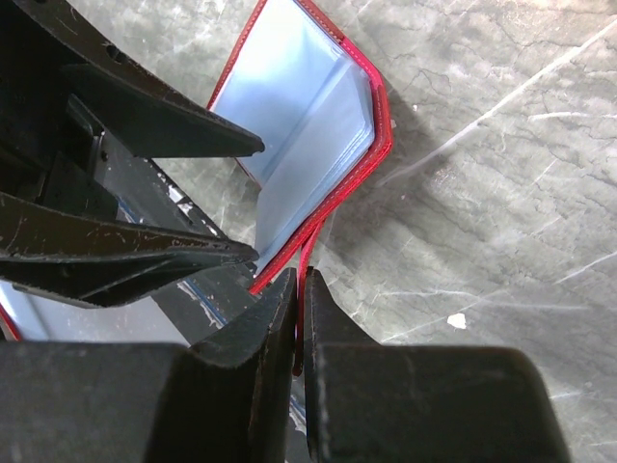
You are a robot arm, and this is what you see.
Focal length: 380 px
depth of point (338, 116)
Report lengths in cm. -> 17.0
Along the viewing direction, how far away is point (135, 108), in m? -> 0.175
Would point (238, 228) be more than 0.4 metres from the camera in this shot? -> No.
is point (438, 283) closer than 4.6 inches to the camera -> No.
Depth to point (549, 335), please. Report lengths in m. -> 0.169
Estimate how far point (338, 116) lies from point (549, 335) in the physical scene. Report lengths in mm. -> 137
